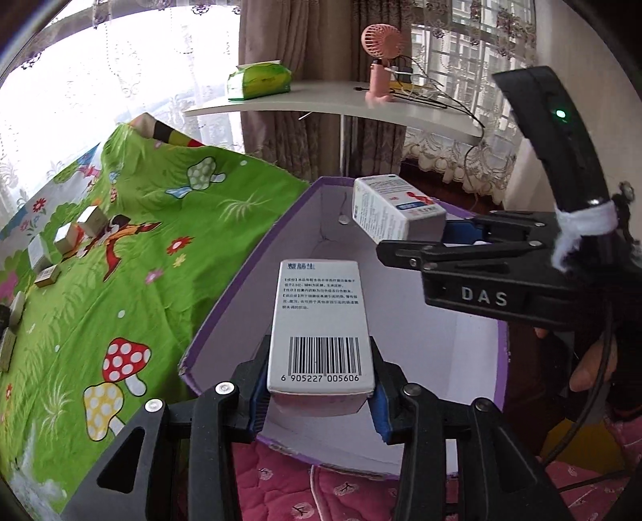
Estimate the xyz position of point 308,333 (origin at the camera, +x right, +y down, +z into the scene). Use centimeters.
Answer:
(-0.3, 2.1, 9.2)

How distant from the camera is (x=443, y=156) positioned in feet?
4.204

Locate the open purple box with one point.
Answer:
(241, 273)

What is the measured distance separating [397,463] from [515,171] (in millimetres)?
1569

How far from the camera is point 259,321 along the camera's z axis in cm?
27.9

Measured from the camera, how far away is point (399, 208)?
0.149m

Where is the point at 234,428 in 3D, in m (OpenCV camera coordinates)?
(-0.025, 0.047, 0.063)

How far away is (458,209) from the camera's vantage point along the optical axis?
285 mm

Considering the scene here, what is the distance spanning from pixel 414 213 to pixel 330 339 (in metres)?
0.102

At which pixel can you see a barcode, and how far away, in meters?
(325,356), 0.086 meters

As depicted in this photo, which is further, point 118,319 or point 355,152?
point 355,152

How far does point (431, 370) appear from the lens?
0.861ft

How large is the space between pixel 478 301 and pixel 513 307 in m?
0.017

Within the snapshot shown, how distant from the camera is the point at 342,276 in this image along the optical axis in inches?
4.36

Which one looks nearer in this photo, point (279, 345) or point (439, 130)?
point (279, 345)

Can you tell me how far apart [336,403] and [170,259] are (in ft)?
0.809

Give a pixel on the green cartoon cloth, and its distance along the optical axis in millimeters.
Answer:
[120, 249], 268 millimeters

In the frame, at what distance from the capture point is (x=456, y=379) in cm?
24.1

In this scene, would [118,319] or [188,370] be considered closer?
[188,370]

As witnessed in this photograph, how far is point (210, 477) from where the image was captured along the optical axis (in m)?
0.040
